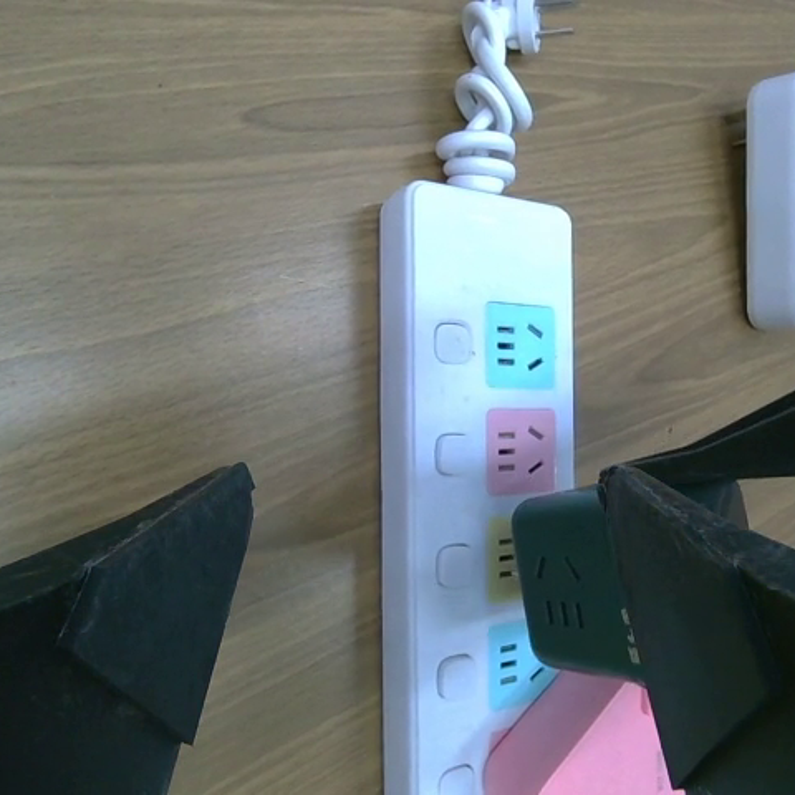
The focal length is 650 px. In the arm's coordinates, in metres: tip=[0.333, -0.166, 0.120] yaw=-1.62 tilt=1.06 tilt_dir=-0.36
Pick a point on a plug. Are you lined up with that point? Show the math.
Plug: pixel (520, 32)
Going straight down, the gripper lands at: (299, 472)
Error right in the picture ≈ 0.084 m
Error up in the picture ≈ 0.187 m
Picture right, in the arm's axes = (cos(yaw), sin(yaw)) = (cos(-1.62), sin(-1.62)) = (-0.049, -0.999)
Picture up, in the arm's axes = (-sin(yaw), cos(yaw)) = (0.999, -0.049)
Move = error right × picture right + error up × picture up = 0.084 × (-0.049, -0.999) + 0.187 × (0.999, -0.049) = (0.183, -0.093) m
New position = tip + move = (0.333, -0.166) + (0.183, -0.093) = (0.516, -0.259) m
Length of the move = √(0.183² + (-0.093)²) = 0.205 m
Lined up (within 0.02 m)? 0.205 ≥ 0.02, so no
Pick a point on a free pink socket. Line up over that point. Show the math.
Free pink socket: pixel (520, 434)
Going straight down, the gripper lands at: (299, 472)
Error right in the picture ≈ 0.080 m
Error up in the picture ≈ 0.015 m
Picture right, in the arm's axes = (cos(yaw), sin(yaw)) = (cos(-1.62), sin(-1.62)) = (-0.049, -0.999)
Picture up, in the arm's axes = (-sin(yaw), cos(yaw)) = (0.999, -0.049)
Move = error right × picture right + error up × picture up = 0.080 × (-0.049, -0.999) + 0.015 × (0.999, -0.049) = (0.011, -0.081) m
New position = tip + move = (0.333, -0.166) + (0.011, -0.081) = (0.344, -0.247) m
Length of the move = √(0.011² + (-0.081)²) = 0.082 m
Lined up before the move (within 0.02 m)? 0.082 ≥ 0.02, so no
